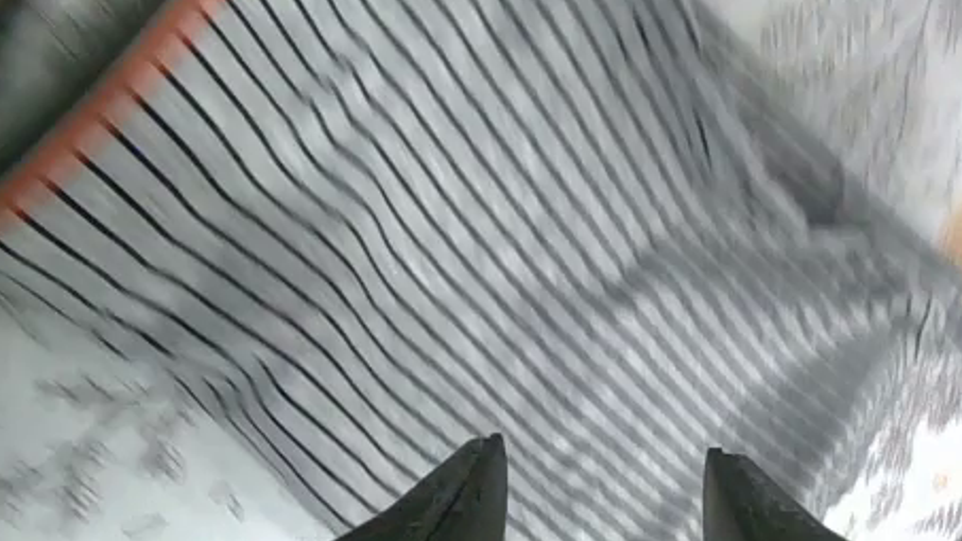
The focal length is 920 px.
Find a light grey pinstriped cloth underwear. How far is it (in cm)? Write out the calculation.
Location: (432, 200)
Edges: (321, 516), (714, 26)
Size in pixels = √((714 − 321)² + (516 − 26)²) = 628 px
Actual size ≈ 16.3 cm
Distance from the camera = focal length × actual size / size in pixels = 920 × 16.3 / 628 = 23.9 cm
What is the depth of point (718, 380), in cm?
28.0
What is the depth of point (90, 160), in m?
0.18
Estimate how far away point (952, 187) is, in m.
0.31
